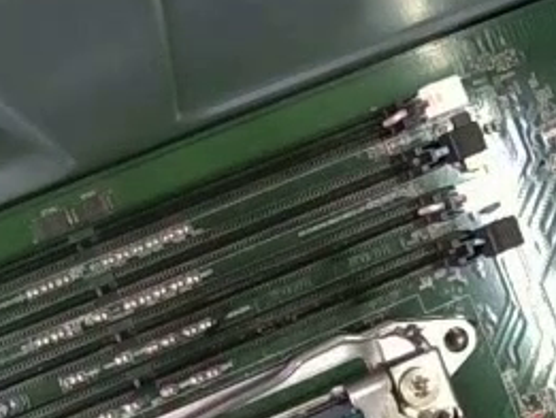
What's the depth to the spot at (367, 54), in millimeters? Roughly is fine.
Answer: That's 179 millimetres.
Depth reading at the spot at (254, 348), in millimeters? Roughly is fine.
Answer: Close to 180 millimetres.
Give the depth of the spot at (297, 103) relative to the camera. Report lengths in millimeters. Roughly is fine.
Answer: About 183 millimetres from the camera.
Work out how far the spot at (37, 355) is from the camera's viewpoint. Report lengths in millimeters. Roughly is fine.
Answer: Its depth is about 176 millimetres.
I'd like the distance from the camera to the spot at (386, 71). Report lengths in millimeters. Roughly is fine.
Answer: That's 186 millimetres.
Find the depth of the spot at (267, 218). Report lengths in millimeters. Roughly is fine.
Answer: I'd estimate 181 millimetres.
